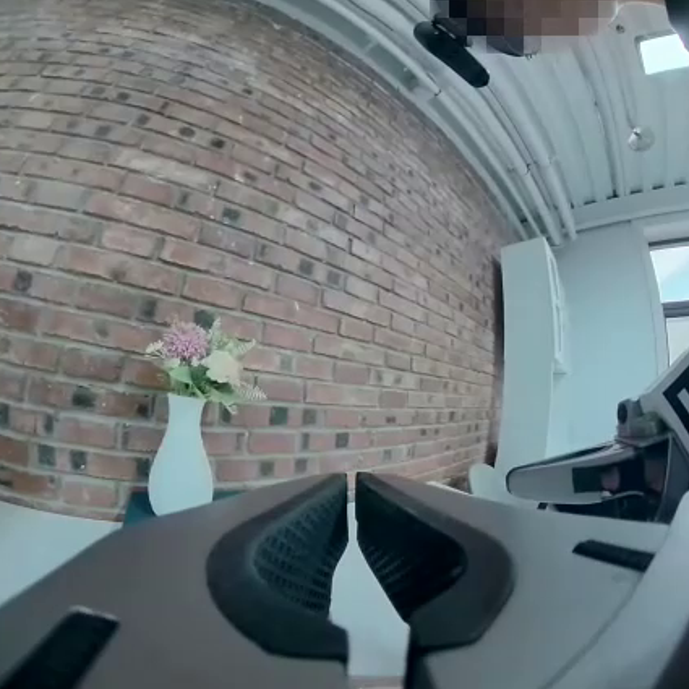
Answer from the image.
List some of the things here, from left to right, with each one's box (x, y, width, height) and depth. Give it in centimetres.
- flower bouquet: [146, 319, 120, 93]; 31.3 cm
- white vase: [149, 394, 65, 122]; 30.7 cm

